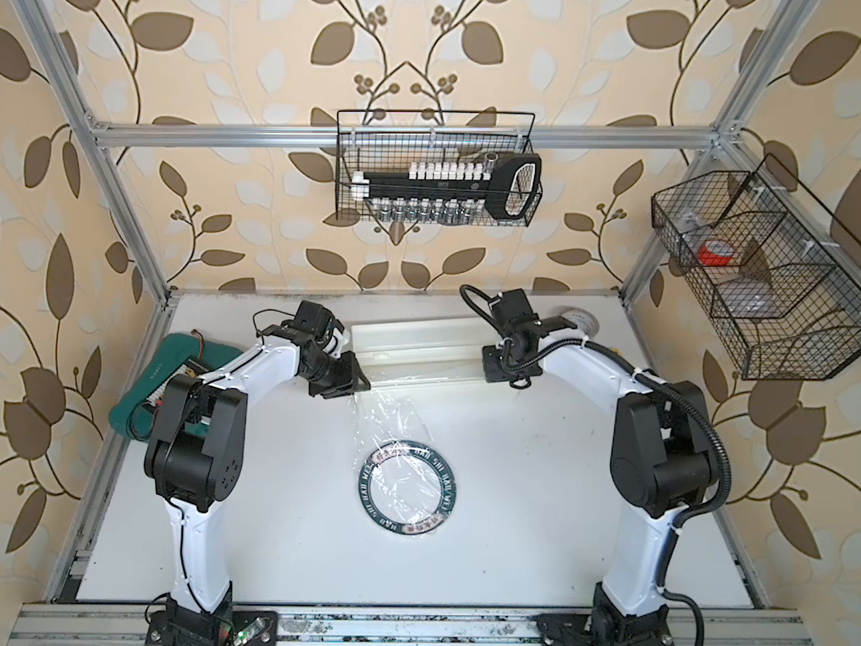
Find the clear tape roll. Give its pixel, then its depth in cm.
(583, 321), 113.8 cm
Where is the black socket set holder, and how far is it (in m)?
(506, 187), 0.855 m
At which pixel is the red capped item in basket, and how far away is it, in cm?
(711, 252), 82.2 cm
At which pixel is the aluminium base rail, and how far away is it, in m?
(40, 638), 0.770 m
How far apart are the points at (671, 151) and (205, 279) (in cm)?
106.8
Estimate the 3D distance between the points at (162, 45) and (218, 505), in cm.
76.5
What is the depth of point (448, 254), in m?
1.179
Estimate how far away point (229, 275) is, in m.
1.234
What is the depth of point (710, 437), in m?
0.473
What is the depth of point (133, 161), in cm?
100.2
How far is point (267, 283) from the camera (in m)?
1.244
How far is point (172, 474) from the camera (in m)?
0.540
